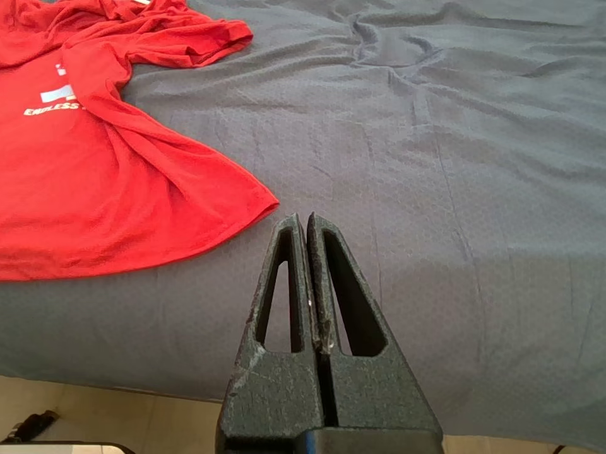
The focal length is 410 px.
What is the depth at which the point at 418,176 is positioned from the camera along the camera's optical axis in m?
0.438

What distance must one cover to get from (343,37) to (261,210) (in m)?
0.349

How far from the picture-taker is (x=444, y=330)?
37.1 centimetres

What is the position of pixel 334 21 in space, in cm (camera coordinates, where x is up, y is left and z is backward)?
(31.3, -4.7, -62.1)

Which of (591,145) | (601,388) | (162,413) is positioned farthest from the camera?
(162,413)

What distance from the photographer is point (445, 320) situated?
1.221 feet

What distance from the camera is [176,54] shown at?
52.0 cm

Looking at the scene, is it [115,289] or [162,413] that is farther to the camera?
[162,413]

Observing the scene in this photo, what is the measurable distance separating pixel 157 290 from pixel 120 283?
0.036 m

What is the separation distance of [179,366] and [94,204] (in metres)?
0.181

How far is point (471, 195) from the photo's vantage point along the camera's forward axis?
1.402 feet

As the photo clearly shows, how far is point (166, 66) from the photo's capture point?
520 millimetres

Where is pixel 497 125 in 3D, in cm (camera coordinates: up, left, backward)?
(11.7, -22.2, -48.4)

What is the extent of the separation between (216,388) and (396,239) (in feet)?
0.755

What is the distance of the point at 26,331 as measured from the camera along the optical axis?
37.4 cm

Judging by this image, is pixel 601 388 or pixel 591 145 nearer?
pixel 601 388

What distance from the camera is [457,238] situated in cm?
40.1

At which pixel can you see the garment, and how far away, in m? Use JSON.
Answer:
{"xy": [24, 176], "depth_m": 0.402}
